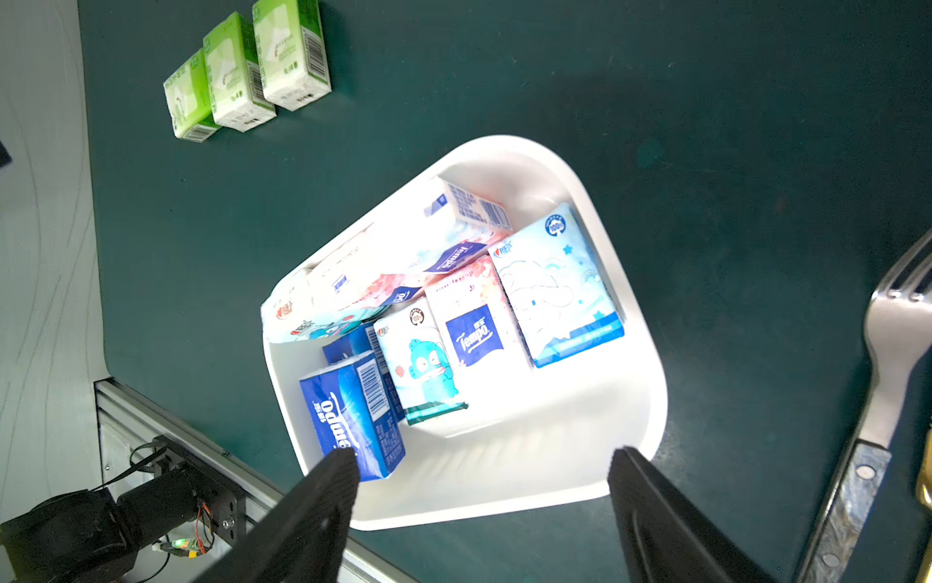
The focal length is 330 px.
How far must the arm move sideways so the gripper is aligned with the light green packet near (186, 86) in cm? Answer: That's 28.4 centimeters left.
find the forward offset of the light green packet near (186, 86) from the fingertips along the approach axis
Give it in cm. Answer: Something like 30.2 centimeters.
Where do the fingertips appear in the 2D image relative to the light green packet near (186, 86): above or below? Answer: In the 2D image, the fingertips are below the light green packet near (186, 86).
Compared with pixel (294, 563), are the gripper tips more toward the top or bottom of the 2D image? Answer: The gripper tips are closer to the top edge than pixel (294, 563).
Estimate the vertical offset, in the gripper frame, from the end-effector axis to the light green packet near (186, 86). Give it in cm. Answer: Roughly 10.9 centimeters up.
